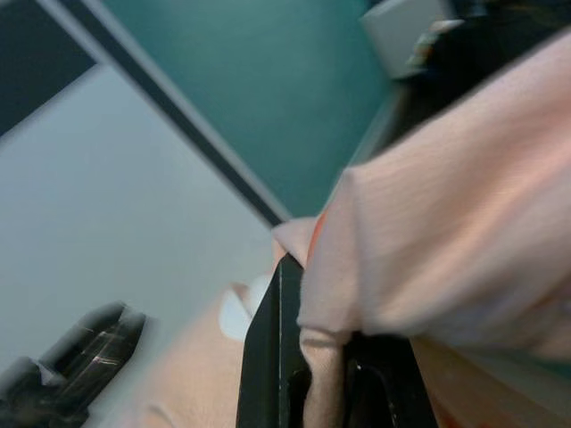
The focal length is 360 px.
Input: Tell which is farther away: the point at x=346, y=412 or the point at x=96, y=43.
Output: point at x=96, y=43
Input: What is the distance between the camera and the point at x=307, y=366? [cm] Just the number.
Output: 6.5
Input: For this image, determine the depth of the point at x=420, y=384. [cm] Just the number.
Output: 6.2
